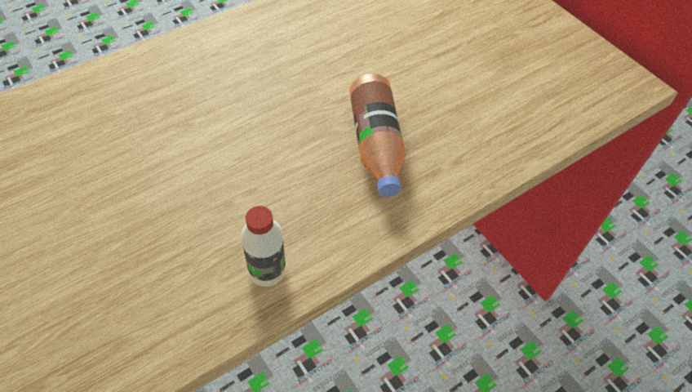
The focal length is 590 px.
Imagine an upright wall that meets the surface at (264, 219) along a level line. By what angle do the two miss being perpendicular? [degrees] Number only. 0
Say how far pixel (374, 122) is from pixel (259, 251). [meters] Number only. 0.261
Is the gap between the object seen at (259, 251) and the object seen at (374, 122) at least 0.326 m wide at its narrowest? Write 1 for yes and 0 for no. 0
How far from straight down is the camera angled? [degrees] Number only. 36
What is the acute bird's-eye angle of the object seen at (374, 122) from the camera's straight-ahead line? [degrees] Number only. 9
